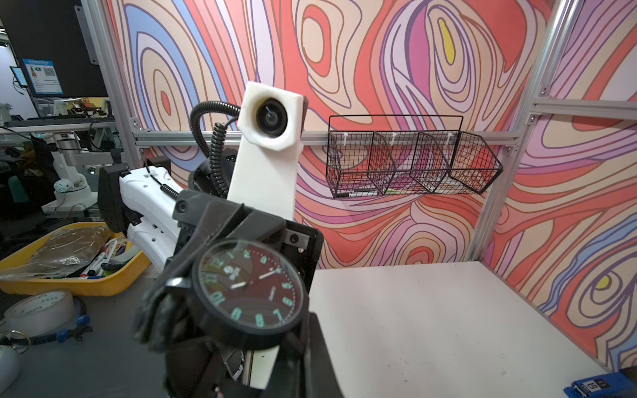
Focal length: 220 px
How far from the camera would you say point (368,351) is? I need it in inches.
18.7 in
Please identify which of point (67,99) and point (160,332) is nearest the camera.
Point (160,332)
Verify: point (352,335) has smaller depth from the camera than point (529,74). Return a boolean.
True
